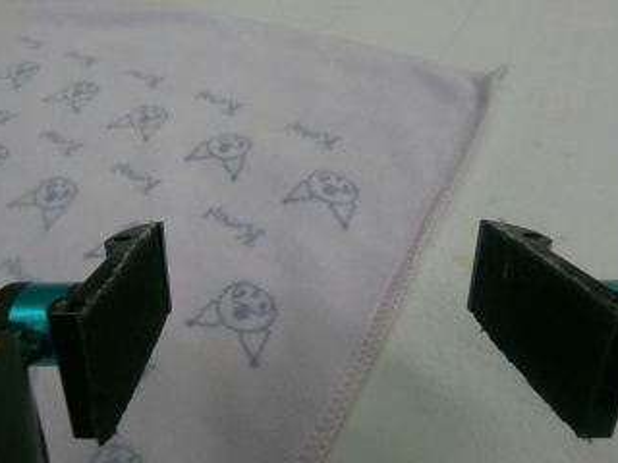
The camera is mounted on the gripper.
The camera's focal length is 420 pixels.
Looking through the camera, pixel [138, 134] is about 20.2 cm away.
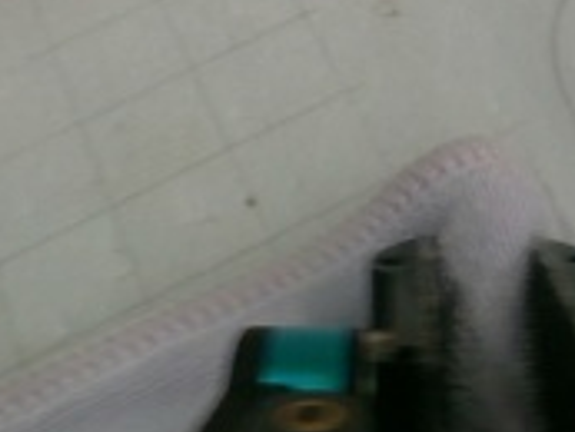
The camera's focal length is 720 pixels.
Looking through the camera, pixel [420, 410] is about 7.3 cm away.
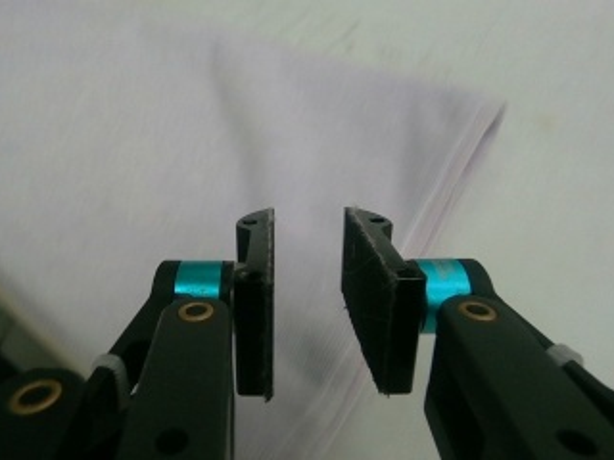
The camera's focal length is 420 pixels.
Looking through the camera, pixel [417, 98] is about 22.6 cm away.
